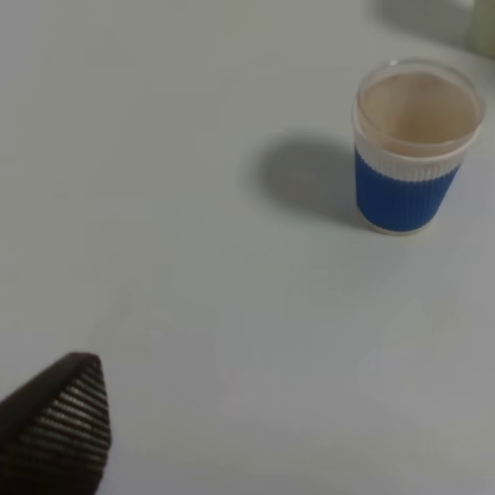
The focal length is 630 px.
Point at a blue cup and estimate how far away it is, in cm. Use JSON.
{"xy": [408, 100], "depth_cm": 23.0}
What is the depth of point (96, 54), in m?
0.33
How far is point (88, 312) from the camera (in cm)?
24.8
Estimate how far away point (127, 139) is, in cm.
29.6
